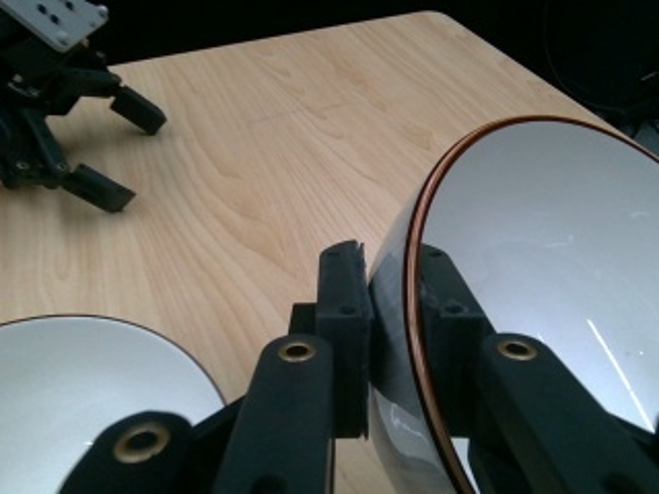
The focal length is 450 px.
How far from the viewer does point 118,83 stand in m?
0.36

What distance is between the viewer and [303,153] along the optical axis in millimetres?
377

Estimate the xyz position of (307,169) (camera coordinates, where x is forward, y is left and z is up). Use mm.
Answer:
(362, 17, 62)

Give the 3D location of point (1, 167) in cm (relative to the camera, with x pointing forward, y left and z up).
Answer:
(27.2, 19.6, 4.7)

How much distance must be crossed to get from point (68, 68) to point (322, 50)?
0.27m

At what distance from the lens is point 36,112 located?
29.1cm

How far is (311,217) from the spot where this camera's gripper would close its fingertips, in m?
0.22

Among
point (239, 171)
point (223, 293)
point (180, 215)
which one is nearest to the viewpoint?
point (223, 293)

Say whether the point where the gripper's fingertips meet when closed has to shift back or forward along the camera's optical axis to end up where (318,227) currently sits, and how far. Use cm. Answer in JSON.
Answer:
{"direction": "forward", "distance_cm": 20.9}

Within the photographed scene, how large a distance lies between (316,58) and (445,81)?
14.1cm

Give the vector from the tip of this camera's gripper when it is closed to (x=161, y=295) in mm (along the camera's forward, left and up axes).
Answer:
(169, 117, -24)

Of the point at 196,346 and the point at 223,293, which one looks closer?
the point at 196,346

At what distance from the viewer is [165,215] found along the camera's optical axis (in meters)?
0.33

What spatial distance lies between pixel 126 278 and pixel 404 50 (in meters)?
0.39

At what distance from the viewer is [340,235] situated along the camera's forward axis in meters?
0.32

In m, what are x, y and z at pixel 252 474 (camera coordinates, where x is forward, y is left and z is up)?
(0.048, 0.008, -0.024)

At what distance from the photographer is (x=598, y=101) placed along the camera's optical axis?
4.588 feet

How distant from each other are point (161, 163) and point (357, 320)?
1.084ft

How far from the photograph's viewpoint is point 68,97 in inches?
13.34

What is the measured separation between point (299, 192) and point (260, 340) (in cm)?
12.9

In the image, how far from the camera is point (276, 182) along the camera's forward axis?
35.3cm

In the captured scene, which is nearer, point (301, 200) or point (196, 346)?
point (196, 346)

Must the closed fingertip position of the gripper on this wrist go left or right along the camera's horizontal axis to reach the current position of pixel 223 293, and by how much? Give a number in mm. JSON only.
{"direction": "left", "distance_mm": 79}

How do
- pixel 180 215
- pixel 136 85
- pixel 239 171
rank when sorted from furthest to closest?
1. pixel 136 85
2. pixel 239 171
3. pixel 180 215

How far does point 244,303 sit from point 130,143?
0.20 meters

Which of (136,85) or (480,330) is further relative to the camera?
(136,85)

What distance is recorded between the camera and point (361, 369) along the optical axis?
0.07 m
